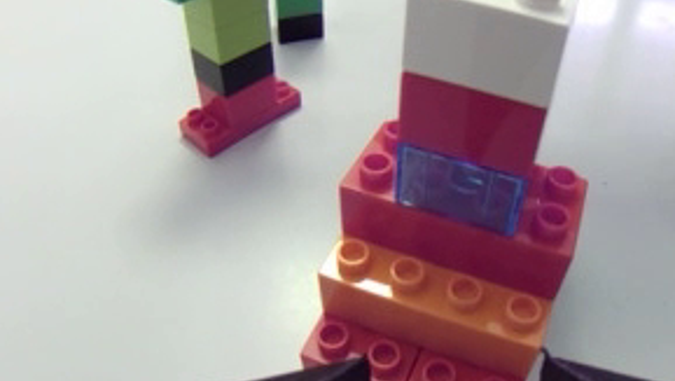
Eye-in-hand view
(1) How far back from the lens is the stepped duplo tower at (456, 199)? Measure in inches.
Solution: 4.9 in
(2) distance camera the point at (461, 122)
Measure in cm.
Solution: 10.9 cm
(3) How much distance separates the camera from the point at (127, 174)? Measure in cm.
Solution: 26.6 cm
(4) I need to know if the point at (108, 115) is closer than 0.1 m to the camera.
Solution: no
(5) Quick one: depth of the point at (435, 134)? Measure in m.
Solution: 0.115 m
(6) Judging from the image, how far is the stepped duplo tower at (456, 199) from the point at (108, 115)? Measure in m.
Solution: 0.255 m
